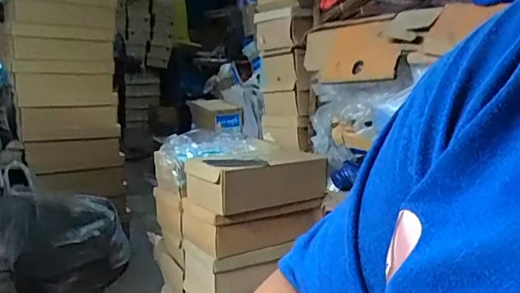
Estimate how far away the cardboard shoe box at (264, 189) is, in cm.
115.7
